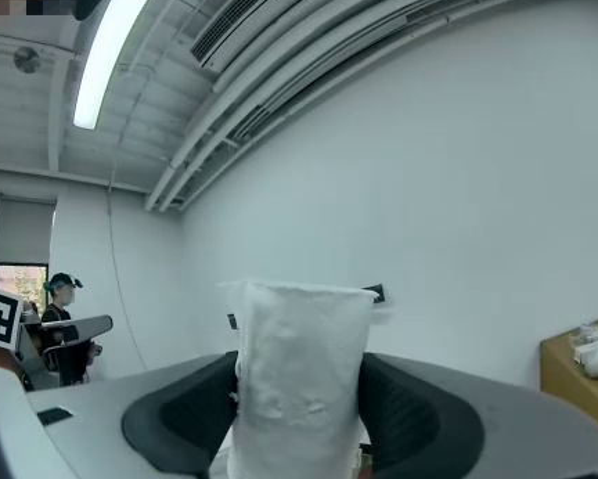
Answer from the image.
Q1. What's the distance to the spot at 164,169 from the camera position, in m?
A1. About 2.28 meters from the camera.

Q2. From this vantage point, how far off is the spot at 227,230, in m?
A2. 2.00 meters or so.

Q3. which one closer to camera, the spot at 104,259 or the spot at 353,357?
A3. The spot at 353,357 is in front.

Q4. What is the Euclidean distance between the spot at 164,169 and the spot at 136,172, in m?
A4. About 0.37 meters apart.

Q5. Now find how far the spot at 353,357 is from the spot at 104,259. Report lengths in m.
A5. I'd say 2.78 meters.

